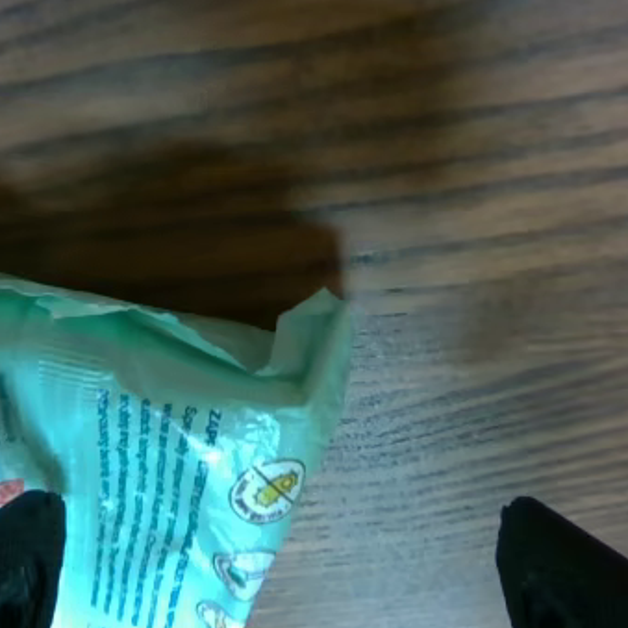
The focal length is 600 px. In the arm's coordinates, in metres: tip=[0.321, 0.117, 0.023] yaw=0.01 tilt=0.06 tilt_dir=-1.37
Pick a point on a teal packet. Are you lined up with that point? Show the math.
Teal packet: at (156, 412)
Where the gripper would land: (284, 525)
Error right in the image: about -0.019 m
Error up in the image: about 0.021 m
Image right, in the arm's axes = (cos(yaw), sin(yaw)) = (cos(0.01), sin(0.01)) = (1.000, 0.010)
Image up, in the arm's axes = (-sin(yaw), cos(yaw)) = (-0.010, 1.000)
Move = error right * image right + error up * image up = -0.019 * (1.000, 0.010) + 0.021 * (-0.010, 1.000) = (-0.019, 0.021) m
New position = tip + move = (0.321, 0.117) + (-0.019, 0.021) = (0.302, 0.138) m
Distance to move = sqrt((-0.019)^2 + 0.021^2) = 0.028 m
Lined up (within 0.02 m)? 0.028 >= 0.02, so no
